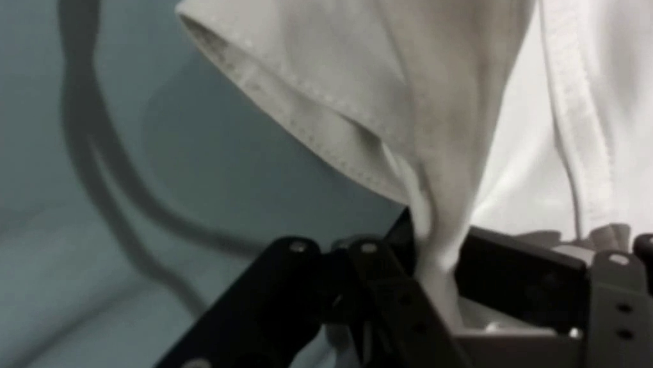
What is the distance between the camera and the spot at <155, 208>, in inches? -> 6.4
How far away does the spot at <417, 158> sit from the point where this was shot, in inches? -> 5.7
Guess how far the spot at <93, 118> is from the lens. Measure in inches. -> 6.2
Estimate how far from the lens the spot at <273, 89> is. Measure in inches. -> 6.2
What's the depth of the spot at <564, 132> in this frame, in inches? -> 6.6
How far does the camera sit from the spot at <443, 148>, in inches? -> 5.5
